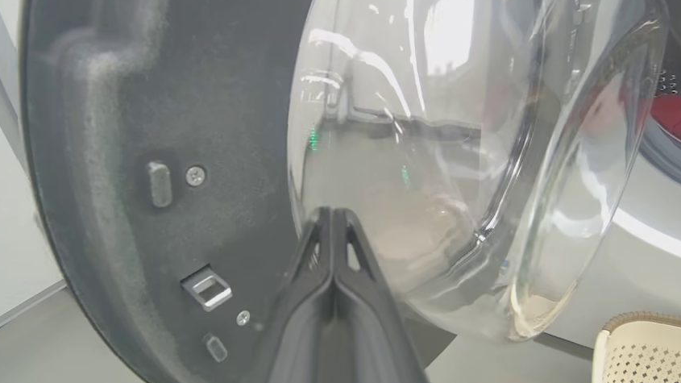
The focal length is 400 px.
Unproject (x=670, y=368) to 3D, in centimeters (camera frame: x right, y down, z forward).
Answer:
(43.4, 23.4, 51.9)

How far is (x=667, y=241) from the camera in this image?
0.473 metres

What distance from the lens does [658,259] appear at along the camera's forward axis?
1.599 feet

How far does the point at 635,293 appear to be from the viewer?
1.679ft

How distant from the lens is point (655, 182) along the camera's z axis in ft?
1.495

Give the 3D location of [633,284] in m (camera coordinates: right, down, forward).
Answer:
(0.376, 0.119, 0.509)

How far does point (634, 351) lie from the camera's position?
530 millimetres

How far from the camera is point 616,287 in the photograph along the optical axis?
1.701 ft

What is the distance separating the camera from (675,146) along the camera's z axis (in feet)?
1.414

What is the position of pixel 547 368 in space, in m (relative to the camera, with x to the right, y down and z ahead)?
(0.283, 0.241, 0.547)

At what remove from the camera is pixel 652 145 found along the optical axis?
0.439m

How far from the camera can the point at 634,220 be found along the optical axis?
0.484m
